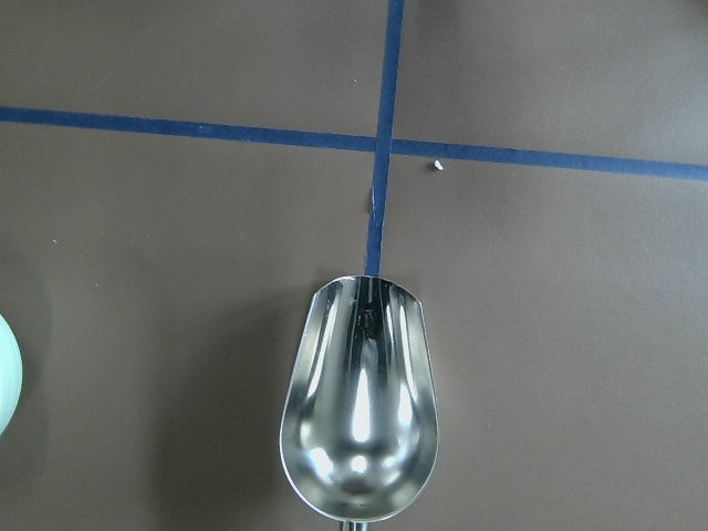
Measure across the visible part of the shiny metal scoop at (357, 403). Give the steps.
Actual size ≈ 9.5 cm
Opposite edges: (285, 403), (435, 403)
Size in pixels = 435 - 285 = 150 px
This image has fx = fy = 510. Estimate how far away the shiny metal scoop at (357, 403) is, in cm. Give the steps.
Distance = focal length * actual size / size in pixels = 510 * 9.5 / 150 = 32.3 cm
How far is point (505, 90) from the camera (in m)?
0.342
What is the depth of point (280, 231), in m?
0.344
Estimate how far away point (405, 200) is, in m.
0.344
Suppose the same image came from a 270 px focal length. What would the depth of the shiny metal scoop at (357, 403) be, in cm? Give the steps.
Distance = focal length * actual size / size in pixels = 270 * 9.5 / 150 = 17.1 cm
